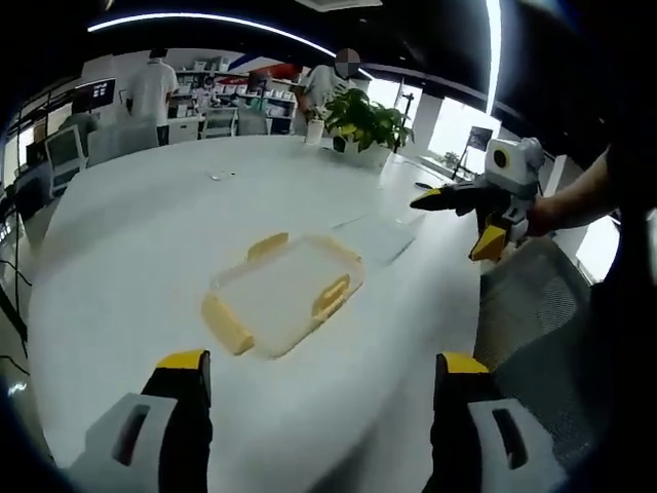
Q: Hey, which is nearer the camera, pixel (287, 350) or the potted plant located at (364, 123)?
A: Going with pixel (287, 350).
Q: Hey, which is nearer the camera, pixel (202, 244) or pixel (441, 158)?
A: Going with pixel (202, 244).
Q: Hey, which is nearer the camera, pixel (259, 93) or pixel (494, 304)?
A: Going with pixel (494, 304).
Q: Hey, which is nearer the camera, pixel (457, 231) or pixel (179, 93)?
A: Going with pixel (457, 231).
